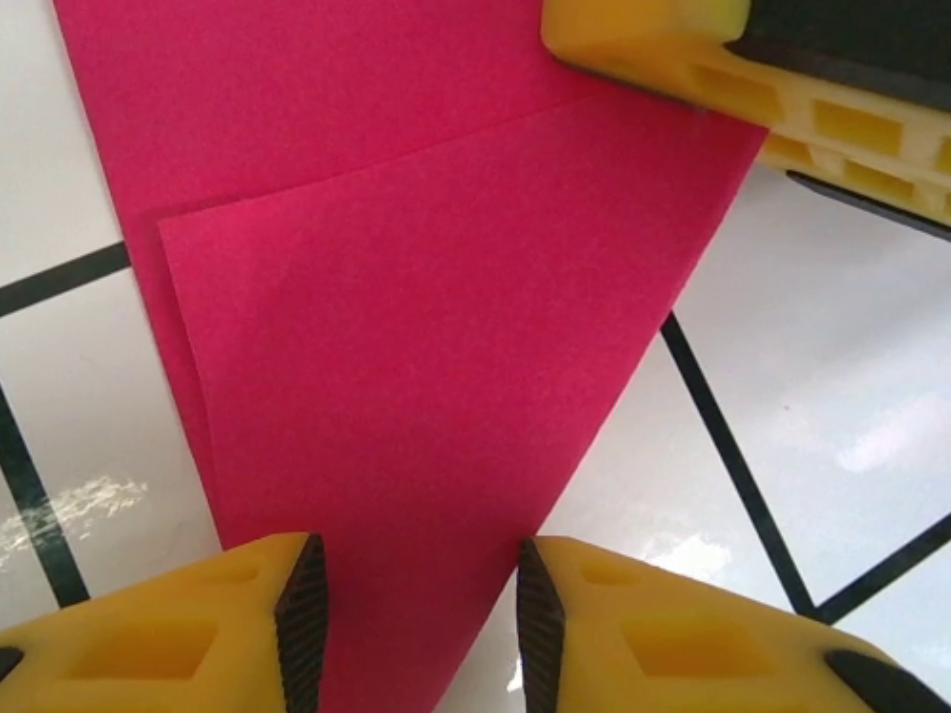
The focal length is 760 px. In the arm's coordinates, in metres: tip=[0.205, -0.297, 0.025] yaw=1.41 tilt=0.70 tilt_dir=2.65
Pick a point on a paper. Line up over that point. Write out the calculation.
Paper: at (290, 10)
Where the gripper would land: (396, 555)
Error right in the image ≈ -0.017 m
Error up in the image ≈ 0.081 m
Image right, in the arm's axes = (cos(yaw), sin(yaw)) = (cos(1.41), sin(1.41)) = (0.160, 0.987)
Image up, in the arm's axes = (-sin(yaw), cos(yaw)) = (-0.987, 0.160)
Move = error right × image right + error up × image up = -0.017 × (0.160, 0.987) + 0.081 × (-0.987, 0.160) = (-0.083, -0.004) m
Goal = tip + move = (0.205, -0.297) + (-0.083, -0.004) = (0.122, -0.301) m
Distance to move = √((-0.083)² + (-0.004)²) = 0.083 m
Lined up to begin with (within 0.02 m)? 0.083 ≥ 0.02, so no
